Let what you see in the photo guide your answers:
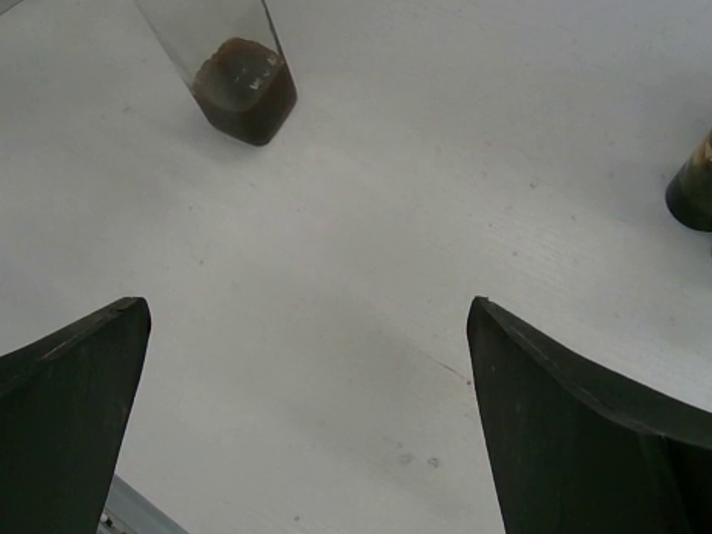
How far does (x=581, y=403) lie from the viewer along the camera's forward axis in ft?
0.284

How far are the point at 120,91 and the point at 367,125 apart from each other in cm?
19.6

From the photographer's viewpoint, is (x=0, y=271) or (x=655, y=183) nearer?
(x=655, y=183)

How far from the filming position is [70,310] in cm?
39.4

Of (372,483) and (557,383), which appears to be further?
(372,483)

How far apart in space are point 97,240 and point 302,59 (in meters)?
0.197

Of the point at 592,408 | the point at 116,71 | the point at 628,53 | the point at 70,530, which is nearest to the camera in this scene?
the point at 592,408

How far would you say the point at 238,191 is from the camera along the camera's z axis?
16.09 inches

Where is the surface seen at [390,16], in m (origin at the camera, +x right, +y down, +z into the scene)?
(0.026, -0.187, 0.442)

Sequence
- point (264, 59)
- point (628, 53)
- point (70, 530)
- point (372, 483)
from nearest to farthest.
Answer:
point (70, 530), point (372, 483), point (264, 59), point (628, 53)

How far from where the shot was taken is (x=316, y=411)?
0.354 m

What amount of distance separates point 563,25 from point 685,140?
0.116m

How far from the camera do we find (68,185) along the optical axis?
1.405 feet

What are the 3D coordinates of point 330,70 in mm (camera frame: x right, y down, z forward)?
(-19, -143, 433)

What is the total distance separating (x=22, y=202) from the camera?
428 millimetres

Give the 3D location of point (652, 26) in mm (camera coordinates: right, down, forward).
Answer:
(203, -165, 412)

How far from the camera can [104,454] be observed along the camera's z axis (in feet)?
0.400

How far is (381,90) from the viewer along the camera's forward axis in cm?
42.2

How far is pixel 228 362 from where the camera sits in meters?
0.369

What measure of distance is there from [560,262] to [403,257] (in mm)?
94

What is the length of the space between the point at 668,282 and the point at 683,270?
1.2 cm

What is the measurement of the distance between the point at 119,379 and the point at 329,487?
23.4 centimetres
